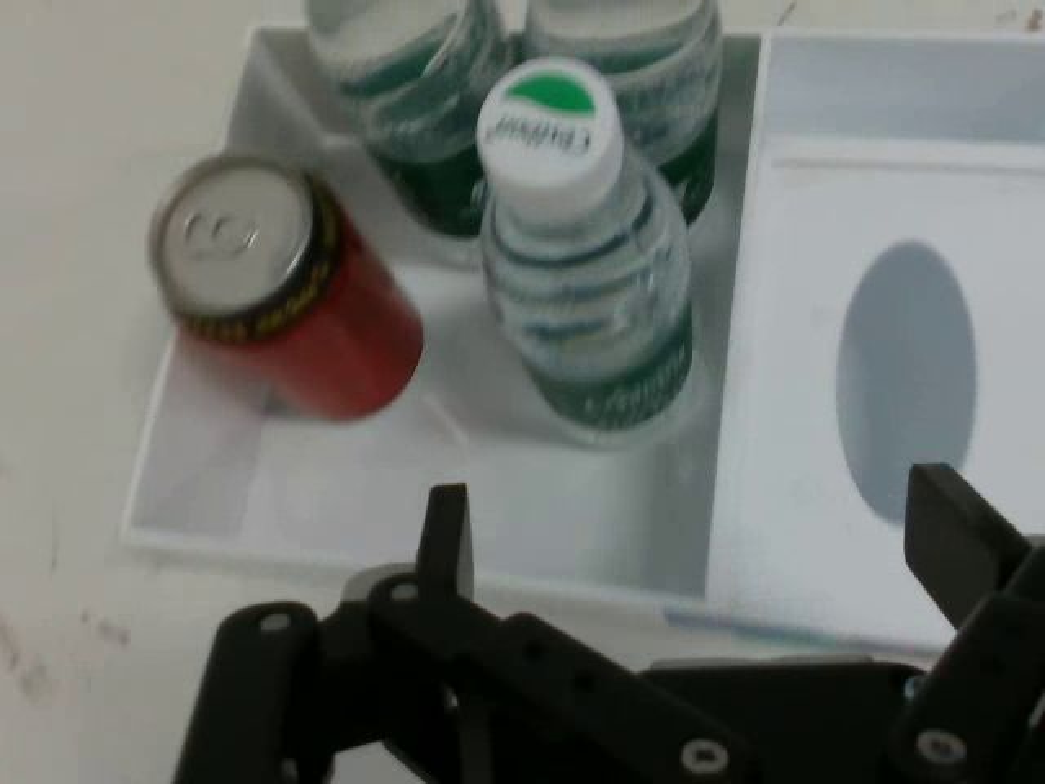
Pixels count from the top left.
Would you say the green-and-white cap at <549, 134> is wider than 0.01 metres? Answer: yes
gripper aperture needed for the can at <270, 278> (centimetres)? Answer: 6.0
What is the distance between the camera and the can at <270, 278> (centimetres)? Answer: 30.3
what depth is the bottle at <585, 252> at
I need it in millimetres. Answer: 246
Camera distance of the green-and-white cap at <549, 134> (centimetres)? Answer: 21.9
